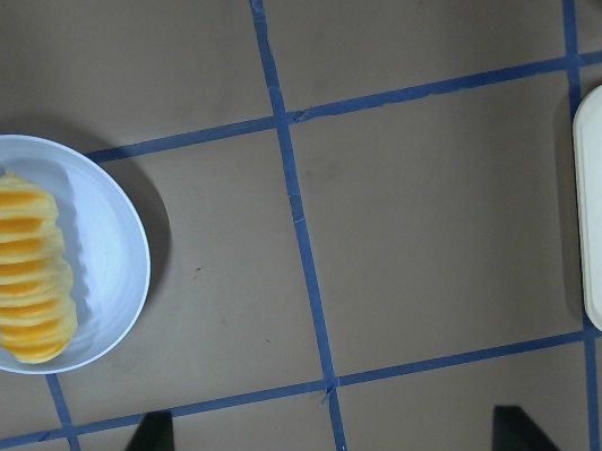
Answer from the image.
**Give the depth of point 453,232 relative to the camera. I need it in centimetres. Roughly is fine.**
45

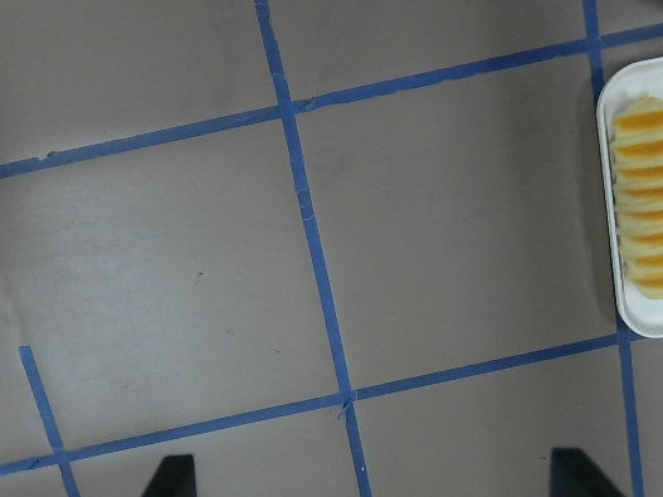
**Give the depth of point 530,414 relative to the camera. I need it in centimetres. Roughly is fine.**
50

